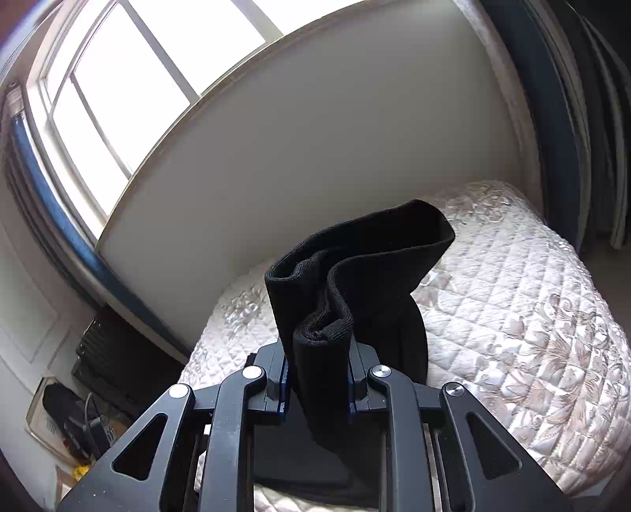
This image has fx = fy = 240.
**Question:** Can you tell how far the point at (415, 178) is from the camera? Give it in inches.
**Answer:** 19.6

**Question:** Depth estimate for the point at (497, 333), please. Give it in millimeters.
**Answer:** 188

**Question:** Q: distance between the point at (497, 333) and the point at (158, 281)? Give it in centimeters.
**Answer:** 113.2

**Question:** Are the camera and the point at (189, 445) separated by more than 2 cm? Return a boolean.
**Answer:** true

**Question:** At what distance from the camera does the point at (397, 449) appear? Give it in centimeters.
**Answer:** 4.5

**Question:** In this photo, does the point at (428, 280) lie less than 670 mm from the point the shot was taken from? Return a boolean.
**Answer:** true

